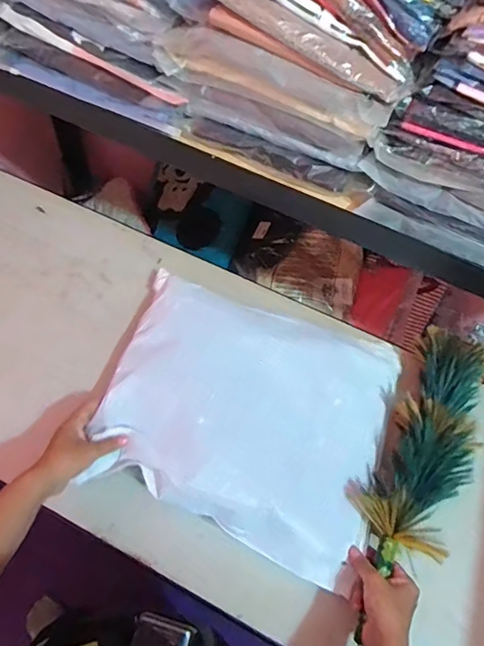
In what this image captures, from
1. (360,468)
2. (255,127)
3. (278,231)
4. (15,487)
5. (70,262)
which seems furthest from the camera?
(278,231)

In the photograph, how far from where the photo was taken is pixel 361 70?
0.594 m

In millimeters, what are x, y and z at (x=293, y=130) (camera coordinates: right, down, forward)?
(71, -267, 666)

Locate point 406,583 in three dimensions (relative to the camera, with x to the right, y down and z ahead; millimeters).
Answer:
(185, 292, 537)

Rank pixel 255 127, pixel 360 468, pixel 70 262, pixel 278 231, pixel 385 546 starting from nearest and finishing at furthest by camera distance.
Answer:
1. pixel 385 546
2. pixel 360 468
3. pixel 255 127
4. pixel 70 262
5. pixel 278 231

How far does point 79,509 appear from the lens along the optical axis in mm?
594

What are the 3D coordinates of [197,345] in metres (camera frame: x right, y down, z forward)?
(-0.061, 0.031, 0.663)

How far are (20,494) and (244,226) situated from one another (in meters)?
0.841

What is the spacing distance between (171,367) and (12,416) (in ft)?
0.760

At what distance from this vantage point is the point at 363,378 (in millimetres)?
690

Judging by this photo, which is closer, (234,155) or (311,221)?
(234,155)

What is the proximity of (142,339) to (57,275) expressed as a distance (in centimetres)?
23.8

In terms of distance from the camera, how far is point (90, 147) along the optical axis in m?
1.377

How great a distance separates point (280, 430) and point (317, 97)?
1.425ft

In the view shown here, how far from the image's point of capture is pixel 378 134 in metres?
0.629

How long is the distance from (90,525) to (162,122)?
563mm

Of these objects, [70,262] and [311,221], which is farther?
[311,221]

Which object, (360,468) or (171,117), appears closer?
(360,468)

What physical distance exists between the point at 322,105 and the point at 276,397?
0.388m

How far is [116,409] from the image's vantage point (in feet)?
2.041

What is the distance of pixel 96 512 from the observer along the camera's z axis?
60.3 centimetres

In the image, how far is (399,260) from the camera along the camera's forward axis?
3.881ft

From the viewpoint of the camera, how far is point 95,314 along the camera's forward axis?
756 millimetres
